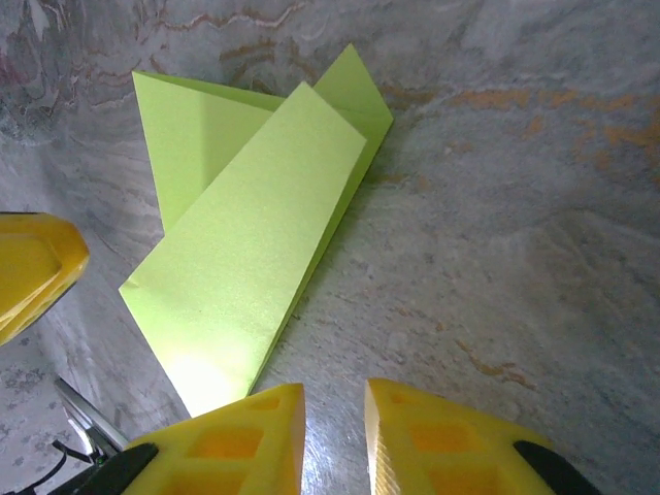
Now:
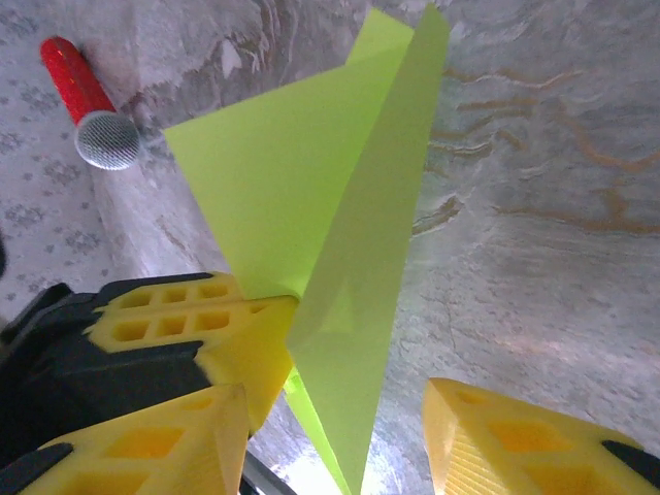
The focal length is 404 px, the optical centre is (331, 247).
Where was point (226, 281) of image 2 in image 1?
moved
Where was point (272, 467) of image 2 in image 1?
hidden
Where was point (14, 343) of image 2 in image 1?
moved
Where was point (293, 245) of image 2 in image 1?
moved
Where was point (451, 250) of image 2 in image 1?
hidden
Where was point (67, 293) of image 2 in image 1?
out of view
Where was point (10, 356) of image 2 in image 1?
out of view
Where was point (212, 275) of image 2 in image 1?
moved
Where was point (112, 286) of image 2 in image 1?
moved
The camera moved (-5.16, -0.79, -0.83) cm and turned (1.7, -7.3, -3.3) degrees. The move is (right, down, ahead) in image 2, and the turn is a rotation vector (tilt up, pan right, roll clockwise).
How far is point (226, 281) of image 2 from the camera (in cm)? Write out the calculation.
In image 1: it moved, so can't triangulate
Depth ≈ 14.6 cm
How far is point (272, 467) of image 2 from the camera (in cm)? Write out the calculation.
In image 1: hidden, so can't triangulate
Depth ≈ 32.4 cm
